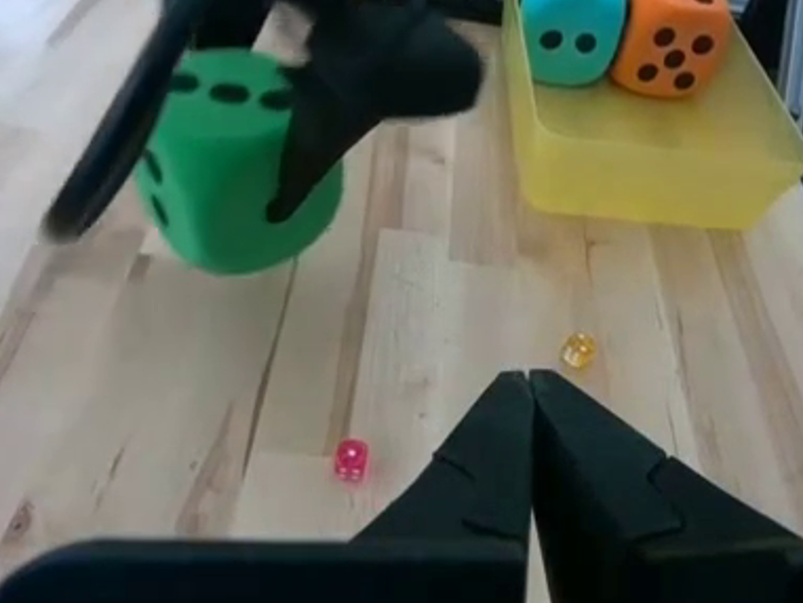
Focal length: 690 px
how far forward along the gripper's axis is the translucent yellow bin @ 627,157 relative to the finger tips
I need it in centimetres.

About 32.5 centimetres

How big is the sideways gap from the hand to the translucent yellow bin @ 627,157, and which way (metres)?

Right by 0.087 metres

